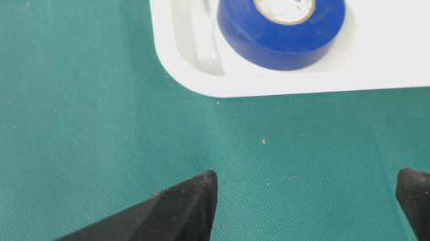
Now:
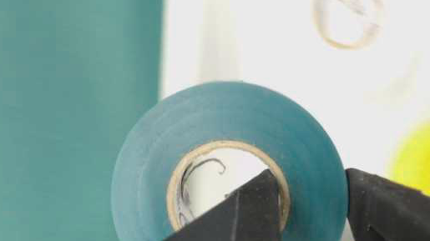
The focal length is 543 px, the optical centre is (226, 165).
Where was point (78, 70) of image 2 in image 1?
out of view
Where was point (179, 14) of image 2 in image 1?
out of view
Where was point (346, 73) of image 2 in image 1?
out of view
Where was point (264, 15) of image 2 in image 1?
out of view
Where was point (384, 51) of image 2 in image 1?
out of view
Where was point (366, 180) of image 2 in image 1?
on the gripper
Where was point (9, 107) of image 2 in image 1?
out of view
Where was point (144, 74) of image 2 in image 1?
out of view
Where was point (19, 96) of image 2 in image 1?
out of view
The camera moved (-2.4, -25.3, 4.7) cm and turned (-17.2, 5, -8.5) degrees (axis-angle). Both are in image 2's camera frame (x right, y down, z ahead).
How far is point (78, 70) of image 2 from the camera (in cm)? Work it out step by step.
Match in image 1: out of view, so can't triangulate
Depth ≈ 22.6 cm
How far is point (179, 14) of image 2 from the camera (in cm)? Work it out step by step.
Match in image 1: out of view, so can't triangulate
Depth ≈ 23.6 cm
